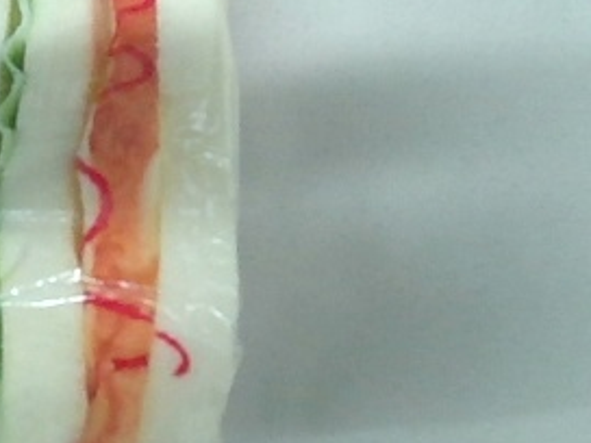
<question>What's the straight distance from point (x=68, y=389) over to the sandwich @ (x=90, y=285)? (Unit: cm) Number only.</question>
<answer>1.5</answer>
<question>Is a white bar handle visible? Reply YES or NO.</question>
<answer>NO</answer>
